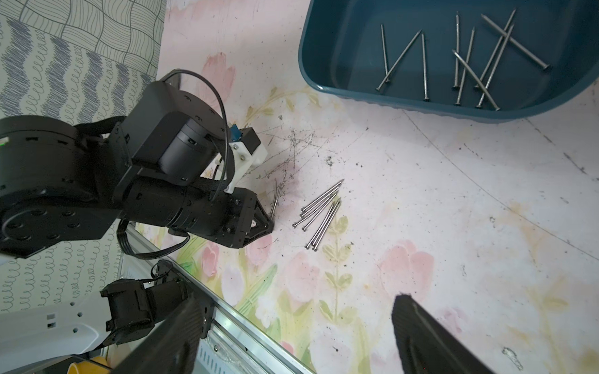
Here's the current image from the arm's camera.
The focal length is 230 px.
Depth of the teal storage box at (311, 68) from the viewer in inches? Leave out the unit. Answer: 10.8
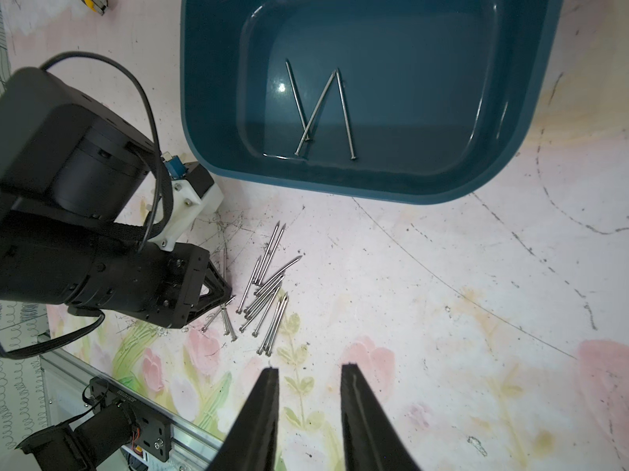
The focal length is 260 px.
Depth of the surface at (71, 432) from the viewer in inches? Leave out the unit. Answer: 15.0
